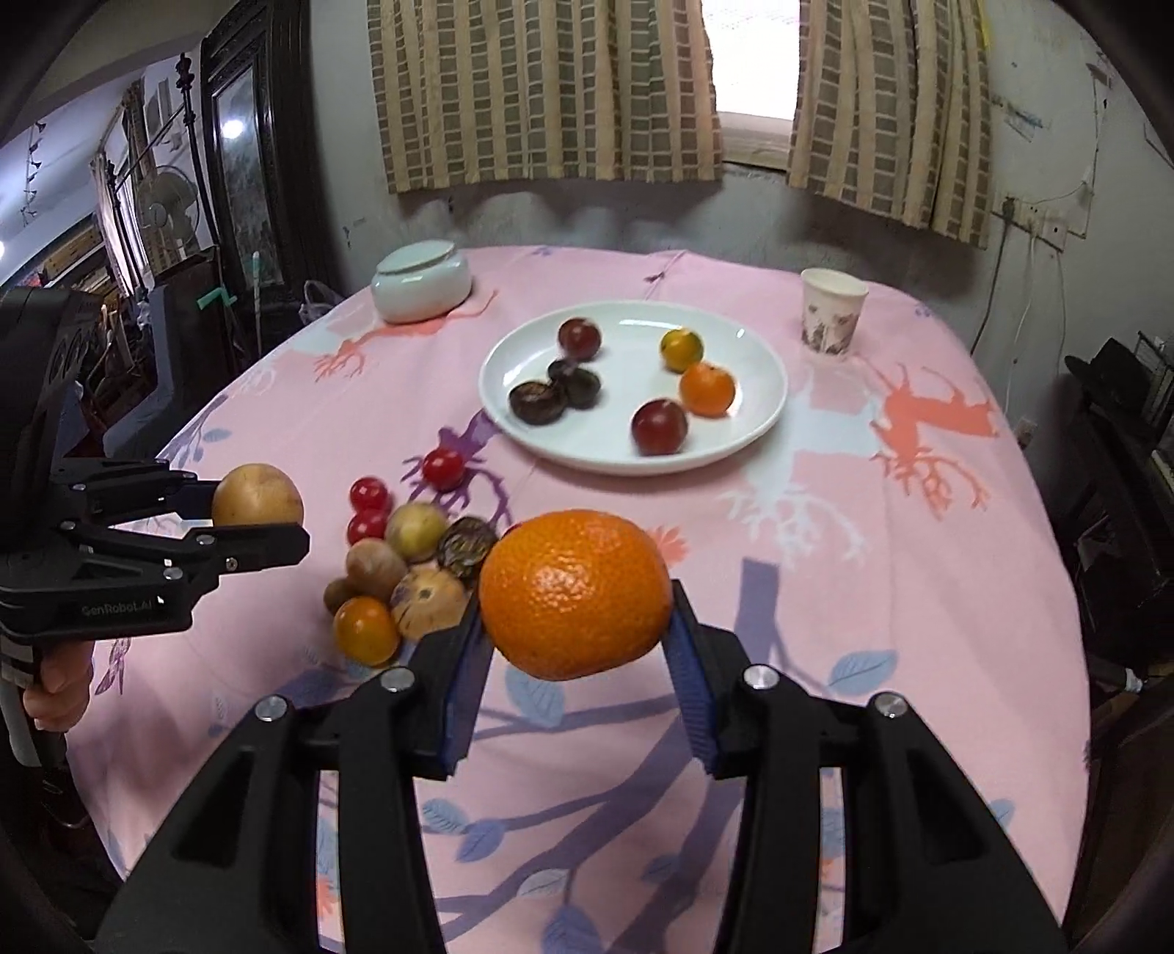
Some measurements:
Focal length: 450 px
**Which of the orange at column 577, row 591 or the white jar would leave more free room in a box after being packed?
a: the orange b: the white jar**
a

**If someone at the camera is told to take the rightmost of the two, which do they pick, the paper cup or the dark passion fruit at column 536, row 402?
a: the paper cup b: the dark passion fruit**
a

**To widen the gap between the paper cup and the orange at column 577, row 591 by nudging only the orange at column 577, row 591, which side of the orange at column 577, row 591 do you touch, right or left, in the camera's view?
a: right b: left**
a

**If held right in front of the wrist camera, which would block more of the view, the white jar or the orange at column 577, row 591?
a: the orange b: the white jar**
b

